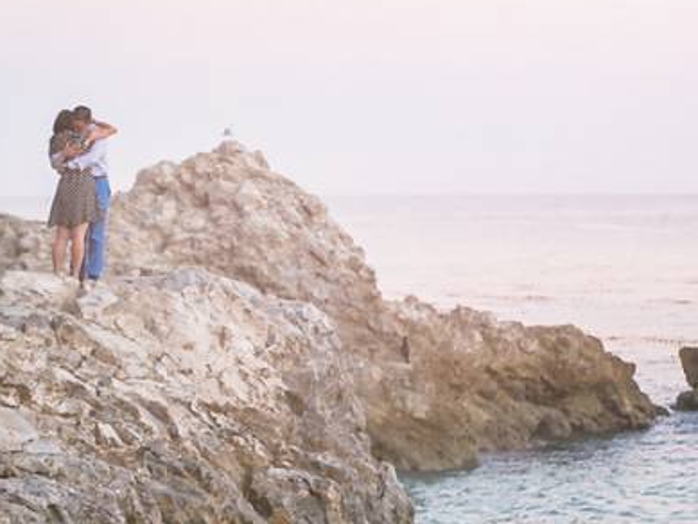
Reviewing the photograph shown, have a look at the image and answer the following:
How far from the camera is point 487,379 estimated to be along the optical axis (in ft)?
114

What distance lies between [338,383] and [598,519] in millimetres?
9802

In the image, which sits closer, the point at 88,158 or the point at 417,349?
the point at 88,158

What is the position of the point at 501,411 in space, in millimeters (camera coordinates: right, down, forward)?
(3627, 3585, 33856)

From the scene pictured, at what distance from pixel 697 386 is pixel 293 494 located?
26.5 metres

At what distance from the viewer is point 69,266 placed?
724 inches

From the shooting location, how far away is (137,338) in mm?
14687

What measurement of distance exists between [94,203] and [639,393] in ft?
73.1

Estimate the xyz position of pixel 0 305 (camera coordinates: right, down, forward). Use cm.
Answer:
(-363, 47, 1416)

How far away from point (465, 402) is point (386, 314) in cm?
283

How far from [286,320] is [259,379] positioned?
120 centimetres

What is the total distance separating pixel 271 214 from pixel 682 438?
11.1m

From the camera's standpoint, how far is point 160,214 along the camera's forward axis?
3496 centimetres

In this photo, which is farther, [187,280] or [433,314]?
[433,314]

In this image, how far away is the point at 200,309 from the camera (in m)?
15.6

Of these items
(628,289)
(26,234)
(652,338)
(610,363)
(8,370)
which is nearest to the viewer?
(8,370)

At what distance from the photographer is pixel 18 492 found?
11.3 m

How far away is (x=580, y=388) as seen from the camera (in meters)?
35.8

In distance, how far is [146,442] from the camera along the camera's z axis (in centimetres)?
1312

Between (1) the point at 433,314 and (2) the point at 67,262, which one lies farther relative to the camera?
(1) the point at 433,314

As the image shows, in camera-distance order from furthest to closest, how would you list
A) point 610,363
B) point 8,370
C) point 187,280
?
1. point 610,363
2. point 187,280
3. point 8,370

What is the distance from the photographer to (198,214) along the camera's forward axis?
34774 millimetres

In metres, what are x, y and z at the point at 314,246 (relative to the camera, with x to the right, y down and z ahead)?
(-0.85, -0.38, 34.20)
